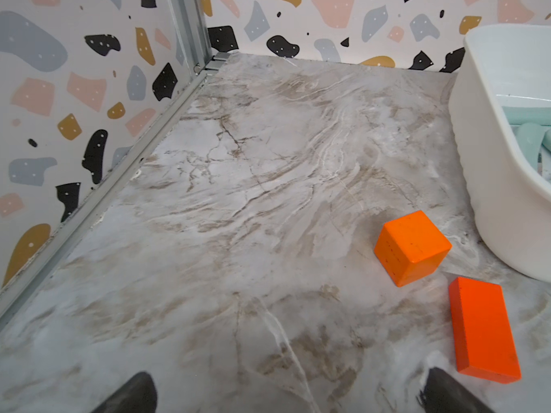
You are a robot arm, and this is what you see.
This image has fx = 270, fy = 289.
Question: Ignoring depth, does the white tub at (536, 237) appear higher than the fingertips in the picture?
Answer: Yes.

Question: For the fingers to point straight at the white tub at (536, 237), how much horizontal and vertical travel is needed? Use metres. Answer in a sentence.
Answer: To aim the arm at the white tub, jog it 0.137 m right and 0.016 m up.

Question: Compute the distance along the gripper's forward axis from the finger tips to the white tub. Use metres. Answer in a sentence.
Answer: Depth-wise, along the approach, the white tub lies in front of the fingers by 0.071 m.

